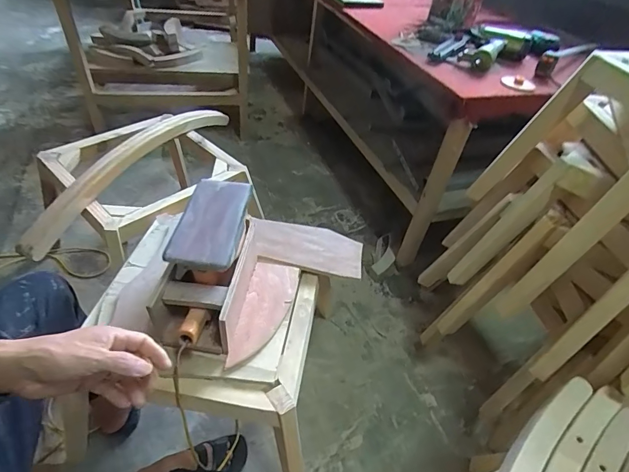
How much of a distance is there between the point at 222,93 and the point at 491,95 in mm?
1372

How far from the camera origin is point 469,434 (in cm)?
103.1

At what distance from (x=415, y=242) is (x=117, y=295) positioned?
0.98m

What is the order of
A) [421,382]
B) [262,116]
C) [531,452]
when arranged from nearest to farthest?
[531,452] < [421,382] < [262,116]

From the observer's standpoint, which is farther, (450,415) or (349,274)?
(450,415)

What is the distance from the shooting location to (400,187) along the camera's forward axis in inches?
56.10

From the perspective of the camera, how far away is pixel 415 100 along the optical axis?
1661 mm

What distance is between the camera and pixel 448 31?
4.476 ft

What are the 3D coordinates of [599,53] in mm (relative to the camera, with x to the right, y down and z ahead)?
(570, -364, 779)

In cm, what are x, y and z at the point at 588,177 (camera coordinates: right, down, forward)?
(54.8, -11.7, 77.0)

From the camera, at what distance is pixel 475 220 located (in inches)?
42.54

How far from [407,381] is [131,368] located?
0.94m

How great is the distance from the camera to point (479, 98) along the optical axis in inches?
39.78

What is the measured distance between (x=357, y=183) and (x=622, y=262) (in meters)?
1.31

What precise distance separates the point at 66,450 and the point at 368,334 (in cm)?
89.1

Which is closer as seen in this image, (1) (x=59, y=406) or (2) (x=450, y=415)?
(1) (x=59, y=406)

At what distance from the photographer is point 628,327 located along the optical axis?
707 mm

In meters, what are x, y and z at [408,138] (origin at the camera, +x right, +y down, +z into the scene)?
(0.384, -0.395, 1.563)

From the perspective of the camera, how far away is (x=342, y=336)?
123.1cm

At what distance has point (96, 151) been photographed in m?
1.20

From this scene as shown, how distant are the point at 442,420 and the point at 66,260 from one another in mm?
1349

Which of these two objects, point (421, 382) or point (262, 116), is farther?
point (262, 116)

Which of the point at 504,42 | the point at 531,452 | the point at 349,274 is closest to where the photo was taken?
the point at 531,452
